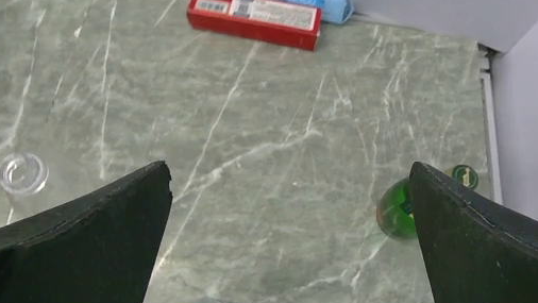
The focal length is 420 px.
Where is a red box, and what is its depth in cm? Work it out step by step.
Pixel: (218, 11)
Opposite edges: (189, 5), (319, 30)
Span in pixels = √((319 − 189)² + (30 − 5)²) = 132 px
Physical span ≈ 18.6 cm
Distance from the camera = focal length × physical span / span in pixels = 420 × 18.6 / 132 = 59.2 cm
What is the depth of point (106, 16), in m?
0.61
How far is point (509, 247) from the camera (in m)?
0.08
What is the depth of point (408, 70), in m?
0.63
